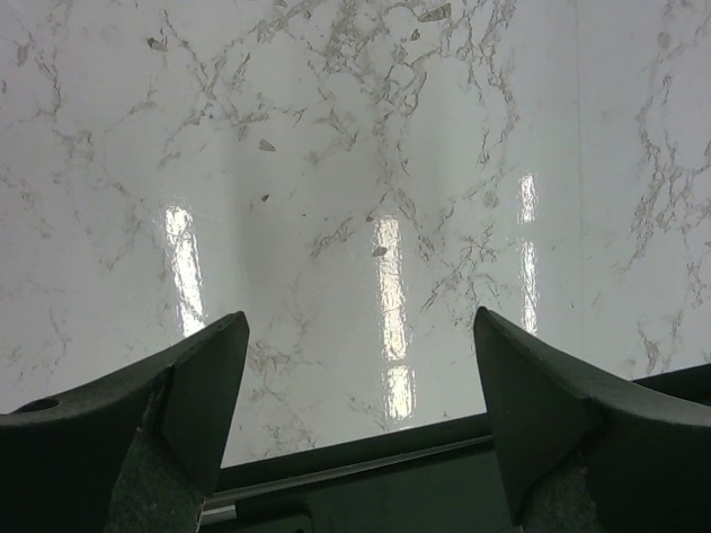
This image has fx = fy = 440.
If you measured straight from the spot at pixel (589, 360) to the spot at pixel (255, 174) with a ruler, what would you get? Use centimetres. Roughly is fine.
31
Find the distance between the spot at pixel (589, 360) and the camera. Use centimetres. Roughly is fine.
37
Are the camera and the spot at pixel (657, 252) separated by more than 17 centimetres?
yep
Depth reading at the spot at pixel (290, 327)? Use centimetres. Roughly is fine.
31
